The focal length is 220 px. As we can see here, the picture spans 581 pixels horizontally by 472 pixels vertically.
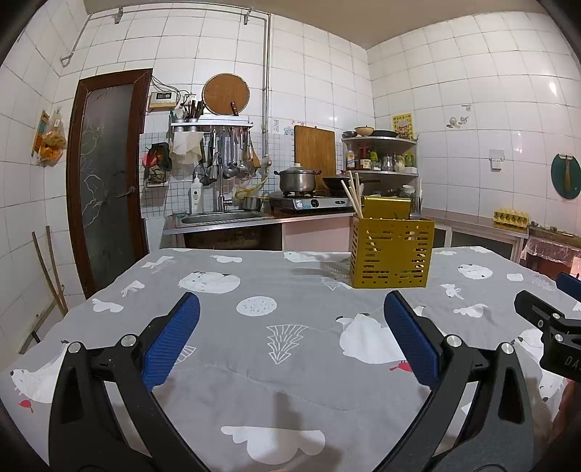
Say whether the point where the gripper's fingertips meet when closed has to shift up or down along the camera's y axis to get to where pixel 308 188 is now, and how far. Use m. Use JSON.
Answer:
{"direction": "up", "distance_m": 0.317}

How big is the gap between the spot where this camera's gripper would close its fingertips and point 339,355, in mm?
150

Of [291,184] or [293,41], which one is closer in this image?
[291,184]

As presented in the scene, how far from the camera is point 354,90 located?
6.624ft

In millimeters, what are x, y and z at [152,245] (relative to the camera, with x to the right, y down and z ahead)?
(-977, 100, 1379)

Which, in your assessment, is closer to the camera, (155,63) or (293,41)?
(155,63)

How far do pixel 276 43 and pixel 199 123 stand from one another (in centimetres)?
111.2

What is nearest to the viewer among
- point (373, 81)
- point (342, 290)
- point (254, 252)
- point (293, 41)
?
point (342, 290)

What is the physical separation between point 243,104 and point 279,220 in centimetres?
101.4

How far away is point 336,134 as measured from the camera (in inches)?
78.08

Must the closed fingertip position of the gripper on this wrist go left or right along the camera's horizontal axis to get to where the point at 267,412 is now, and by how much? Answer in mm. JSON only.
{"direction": "left", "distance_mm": 19}

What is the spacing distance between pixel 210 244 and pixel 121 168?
0.909 meters

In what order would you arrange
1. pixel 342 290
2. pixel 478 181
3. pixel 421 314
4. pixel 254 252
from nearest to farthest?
pixel 421 314
pixel 342 290
pixel 254 252
pixel 478 181

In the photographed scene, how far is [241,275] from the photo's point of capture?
442 millimetres

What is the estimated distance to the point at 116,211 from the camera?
4.016ft

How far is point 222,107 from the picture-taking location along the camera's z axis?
1.422 meters

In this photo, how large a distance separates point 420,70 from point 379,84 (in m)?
0.574

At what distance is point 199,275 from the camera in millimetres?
422

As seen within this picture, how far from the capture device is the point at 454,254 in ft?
1.701

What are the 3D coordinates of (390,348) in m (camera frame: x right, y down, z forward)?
(0.118, 0.139, 0.222)

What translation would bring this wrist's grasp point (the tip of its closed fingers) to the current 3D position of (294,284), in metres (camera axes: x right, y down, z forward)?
(0.008, 0.063, 0.276)

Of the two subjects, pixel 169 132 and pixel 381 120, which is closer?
pixel 169 132

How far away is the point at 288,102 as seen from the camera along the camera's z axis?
1686 mm

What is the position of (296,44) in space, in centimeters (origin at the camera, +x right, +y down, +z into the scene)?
(5.8, -178.6, 159.7)

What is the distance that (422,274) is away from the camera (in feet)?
1.217

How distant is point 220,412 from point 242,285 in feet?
0.877

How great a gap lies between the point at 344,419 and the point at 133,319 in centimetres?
29.6
